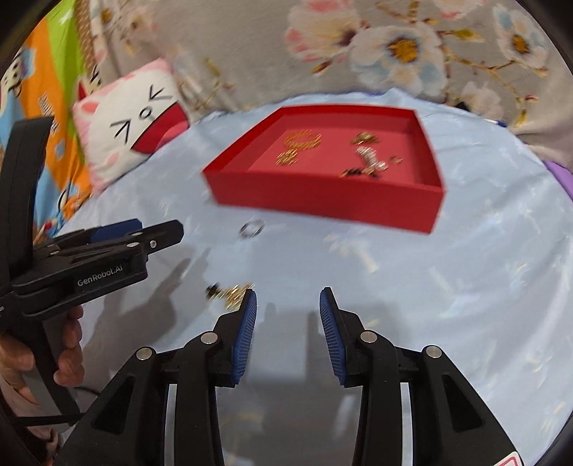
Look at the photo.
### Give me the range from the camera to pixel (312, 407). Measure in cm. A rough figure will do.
10 cm.

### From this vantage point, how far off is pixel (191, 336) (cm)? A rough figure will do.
15 cm.

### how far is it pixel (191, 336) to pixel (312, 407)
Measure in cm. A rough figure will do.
10 cm.

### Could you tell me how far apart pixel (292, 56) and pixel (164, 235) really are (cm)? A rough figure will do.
50 cm.

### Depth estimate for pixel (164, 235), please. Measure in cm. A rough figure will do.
14 cm.

